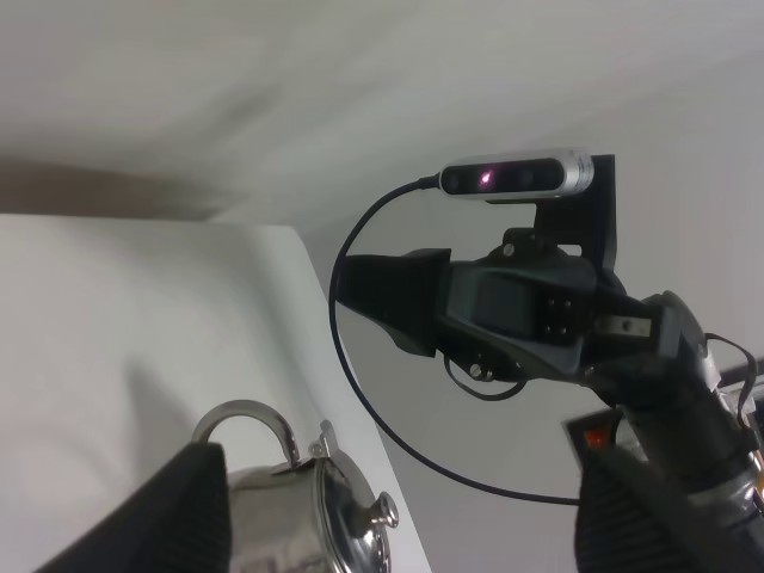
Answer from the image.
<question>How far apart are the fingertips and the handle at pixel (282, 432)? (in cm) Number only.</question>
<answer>28.6</answer>
